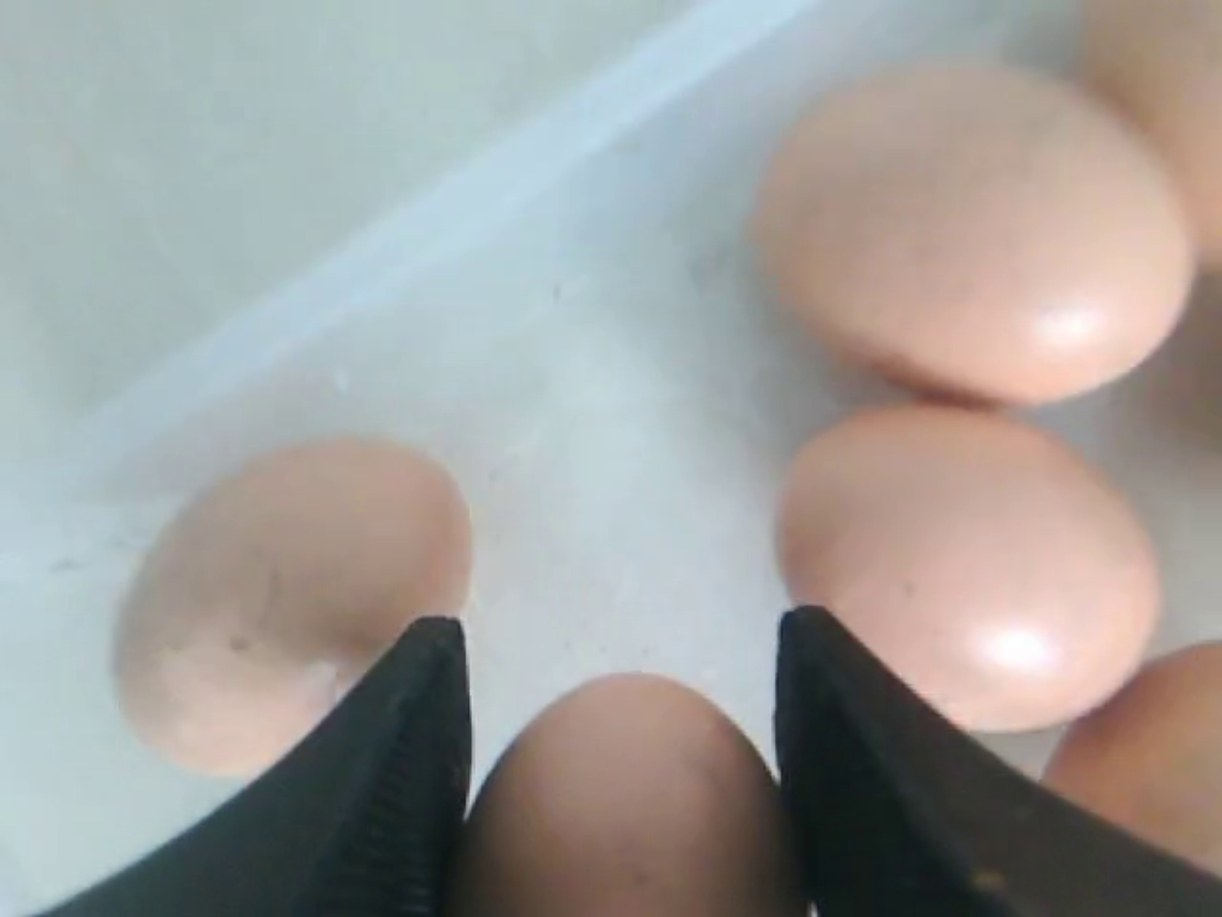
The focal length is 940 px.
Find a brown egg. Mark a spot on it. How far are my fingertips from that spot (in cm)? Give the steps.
Where the fingertips would meet: pixel (620, 687), depth: about 12.0 cm
Brown egg: pixel (294, 572), depth: about 12.6 cm
Ahead = object depth - fingertip depth = 12.6 - 12.0 = 0.6 cm
Right of the fingertips: about -4.3 cm
Down from the fingertips: about -1.4 cm
Straight-line distance = sqrt(ahead^2 + right^2 + down^2) = sqrt(0.6^2 + (-4.3)^2 + (-1.4)^2) = 4.6 cm
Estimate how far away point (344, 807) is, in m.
0.071
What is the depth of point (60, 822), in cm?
17.7
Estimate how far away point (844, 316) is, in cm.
12.7
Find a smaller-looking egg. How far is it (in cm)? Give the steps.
Location: (634, 803)
Opposite edges: (480, 795), (778, 795)
Size in the image = 778 - 480 = 298 px
True size: about 2.4 cm
Depth = focal length * true size / size in the image = 940 * 2.4 / 298 = 7.6 cm
